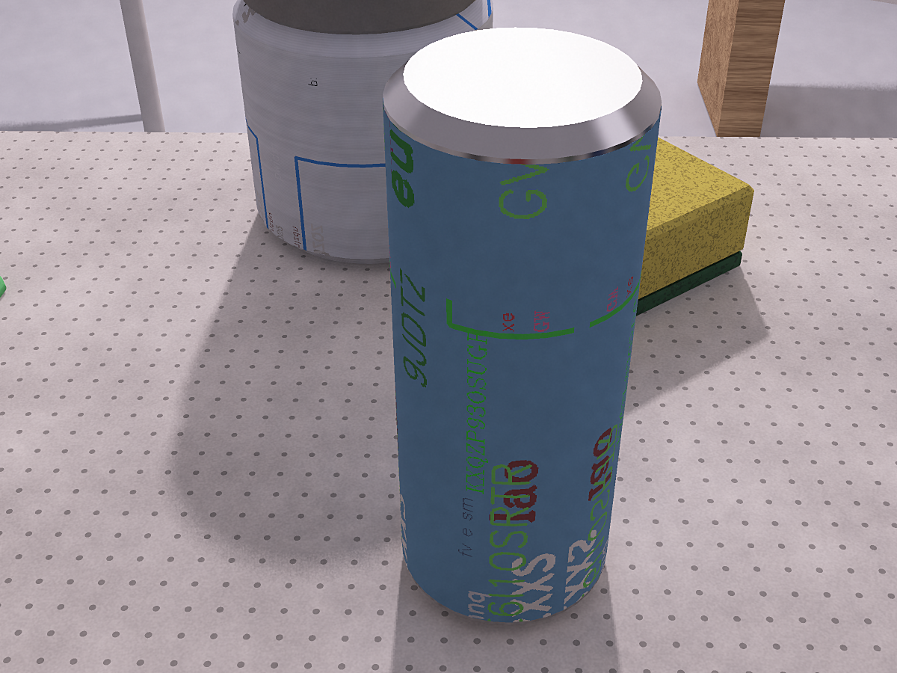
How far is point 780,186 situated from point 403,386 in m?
0.257

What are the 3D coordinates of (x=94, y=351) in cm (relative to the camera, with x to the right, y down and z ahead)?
(-11.5, 0.5, 35.9)

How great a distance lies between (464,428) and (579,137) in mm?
69

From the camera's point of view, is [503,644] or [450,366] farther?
[503,644]

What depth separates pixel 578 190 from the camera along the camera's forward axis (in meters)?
0.195

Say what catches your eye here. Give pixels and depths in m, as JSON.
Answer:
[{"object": "can", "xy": [513, 308], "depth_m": 0.209}]

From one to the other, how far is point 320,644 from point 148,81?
1.333 meters

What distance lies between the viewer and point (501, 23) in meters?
2.249

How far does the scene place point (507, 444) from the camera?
23.0cm

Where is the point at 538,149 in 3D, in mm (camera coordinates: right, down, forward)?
(16, -32, 190)

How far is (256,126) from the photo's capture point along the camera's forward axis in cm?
38.1

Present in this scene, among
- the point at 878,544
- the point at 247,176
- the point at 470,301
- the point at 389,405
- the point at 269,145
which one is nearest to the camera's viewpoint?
the point at 470,301

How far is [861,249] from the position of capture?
40.5 cm

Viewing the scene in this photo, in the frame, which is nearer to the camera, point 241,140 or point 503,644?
point 503,644

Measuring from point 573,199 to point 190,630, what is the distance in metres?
0.149

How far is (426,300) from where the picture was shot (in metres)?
0.217

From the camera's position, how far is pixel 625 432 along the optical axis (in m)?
0.326

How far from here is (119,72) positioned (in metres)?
2.067
